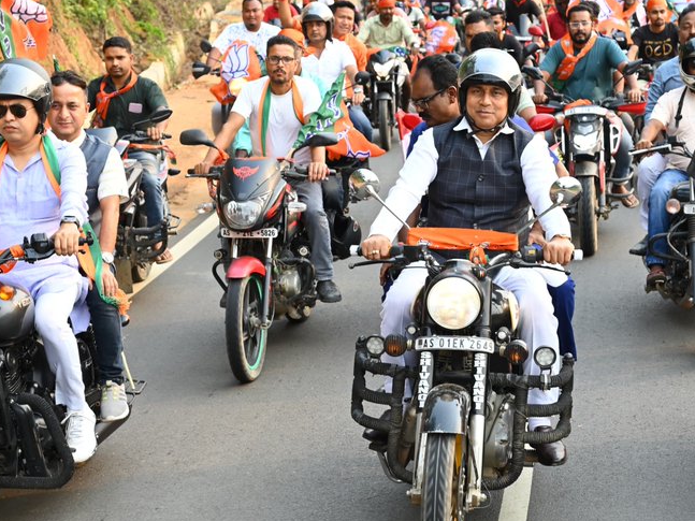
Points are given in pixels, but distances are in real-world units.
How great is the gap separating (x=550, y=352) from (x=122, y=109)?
234 inches

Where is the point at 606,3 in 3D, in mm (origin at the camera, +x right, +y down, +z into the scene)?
(3765, -3734, 20284)

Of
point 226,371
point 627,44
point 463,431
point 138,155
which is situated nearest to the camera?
point 463,431

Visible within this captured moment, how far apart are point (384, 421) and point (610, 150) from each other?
274 inches

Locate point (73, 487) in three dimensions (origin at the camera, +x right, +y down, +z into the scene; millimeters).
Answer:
(-1227, 1016, 6337)

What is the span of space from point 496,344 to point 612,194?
6929mm

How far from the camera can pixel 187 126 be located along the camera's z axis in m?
19.6

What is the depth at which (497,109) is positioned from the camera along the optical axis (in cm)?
577

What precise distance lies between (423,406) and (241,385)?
3.01 metres

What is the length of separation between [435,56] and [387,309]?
236cm

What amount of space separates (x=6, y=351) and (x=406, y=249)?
5.35 ft

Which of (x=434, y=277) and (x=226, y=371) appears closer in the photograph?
(x=434, y=277)

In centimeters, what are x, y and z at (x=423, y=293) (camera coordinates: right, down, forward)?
(28, 12, 516)

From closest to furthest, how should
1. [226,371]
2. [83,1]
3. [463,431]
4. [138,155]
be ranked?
[463,431] < [226,371] < [138,155] < [83,1]

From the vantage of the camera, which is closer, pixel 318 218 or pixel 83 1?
pixel 318 218

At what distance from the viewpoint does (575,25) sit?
1240 centimetres

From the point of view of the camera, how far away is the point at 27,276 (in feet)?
19.3

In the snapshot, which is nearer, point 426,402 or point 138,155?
point 426,402

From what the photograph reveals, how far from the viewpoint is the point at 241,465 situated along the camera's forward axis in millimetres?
6510

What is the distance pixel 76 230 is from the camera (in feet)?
17.8

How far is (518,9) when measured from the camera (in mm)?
19457

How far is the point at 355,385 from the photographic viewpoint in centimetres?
548

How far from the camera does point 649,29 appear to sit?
14383mm
